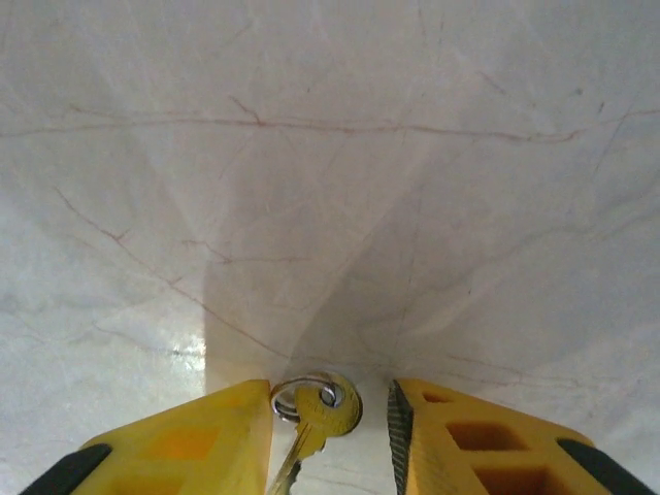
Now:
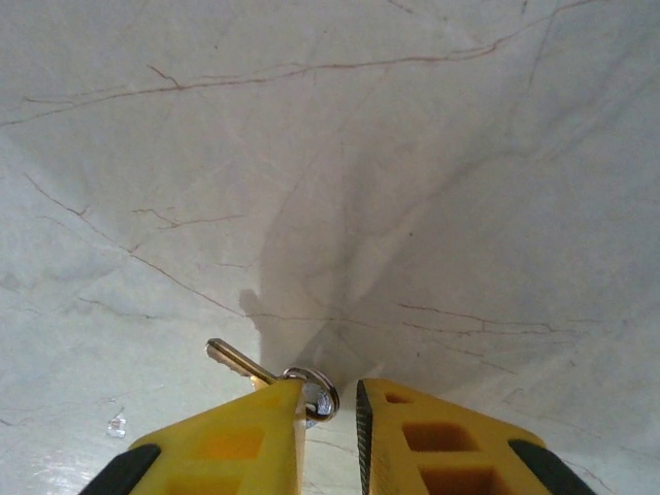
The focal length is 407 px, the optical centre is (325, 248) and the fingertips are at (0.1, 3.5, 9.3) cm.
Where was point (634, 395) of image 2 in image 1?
[637, 442]
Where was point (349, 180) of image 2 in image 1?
[420, 236]
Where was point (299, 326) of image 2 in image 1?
[345, 370]
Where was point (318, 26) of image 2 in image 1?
[416, 89]
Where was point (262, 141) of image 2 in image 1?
[340, 189]
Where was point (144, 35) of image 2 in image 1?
[232, 65]
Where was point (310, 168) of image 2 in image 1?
[384, 220]
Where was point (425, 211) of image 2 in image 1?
[486, 272]
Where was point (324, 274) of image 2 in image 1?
[379, 322]
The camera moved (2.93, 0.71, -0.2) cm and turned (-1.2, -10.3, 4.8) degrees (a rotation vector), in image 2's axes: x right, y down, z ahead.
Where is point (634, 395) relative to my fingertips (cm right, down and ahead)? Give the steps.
Match in image 1: (637, 442)
Lens distortion: small
With the camera's turn undone = (637, 442) rotated by (1.2, 10.3, -4.8) degrees = (788, 431)
Shift in x = 788 - 634 = 154 px
Pixels from centre = 788 - 325 = 463 px
Depth = (focal length × move right - pixels from centre × move ahead) / shift = (407 × 2.93 - 463 × (-0.2)) / 154 = (1192.51 - (-92.6)) / 154 = 1285.11 / 154 = 8.3 cm
Right of the camera = (x - centre x) × depth / focal length = (634 - 325) × 8.3 / 407 = 6.3 cm
Down from the camera = (y - centre y) × depth / focal length = (395 - 248) × 8.3 / 407 = 3.0 cm
Offset = (right, down, depth) - fingertips = (6.3, 3.0, 8.3) - (0.1, 3.5, 9.3) = (6.2, -0.5, -1.0) cm
Between the fingers? no
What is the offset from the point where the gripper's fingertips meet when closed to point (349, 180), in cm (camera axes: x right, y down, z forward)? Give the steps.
Match in image 1: (420, 236)
Lens distortion: small
With the camera's turn undone = (420, 236) rotated by (1.2, 10.3, -4.8) degrees = (500, 215)
Shift in x = 500 - 349 = 151 px
Pixels from centre = 500 - 325 = 175 px
Depth = (focal length × move right - pixels from centre × move ahead) / shift = (407 × 2.93 - 175 × (-0.2)) / 151 = (1192.51 - (-35)) / 151 = 1227.51 / 151 = 8.1 cm
Right of the camera = (x - centre x) × depth / focal length = (349 - 325) × 8.1 / 407 = 0.5 cm
Down from the camera = (y - centre y) × depth / focal length = (180 - 248) × 8.1 / 407 = -1.4 cm
Offset = (right, down, depth) - fingertips = (0.5, -1.4, 8.1) - (0.1, 3.5, 9.3) = (0.4, -4.9, -1.2) cm
Between the fingers? no
